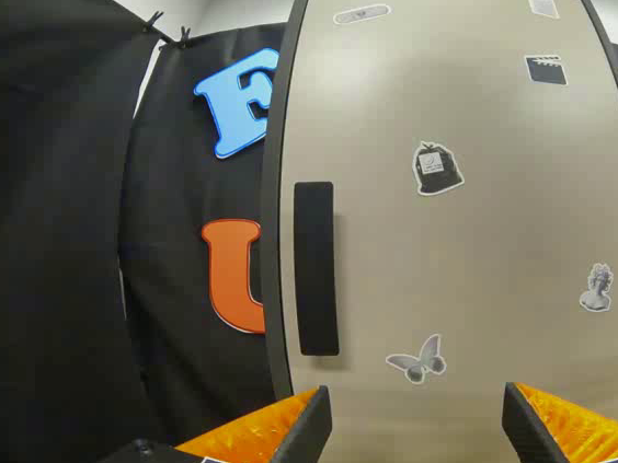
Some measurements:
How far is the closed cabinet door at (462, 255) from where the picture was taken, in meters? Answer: Around 0.232 meters.
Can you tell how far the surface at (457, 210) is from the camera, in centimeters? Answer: Around 23.5 centimeters.
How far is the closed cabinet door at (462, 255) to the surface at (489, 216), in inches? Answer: Around 1.5 inches.
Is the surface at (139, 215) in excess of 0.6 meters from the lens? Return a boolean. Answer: True
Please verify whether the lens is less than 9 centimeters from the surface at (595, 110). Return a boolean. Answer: False
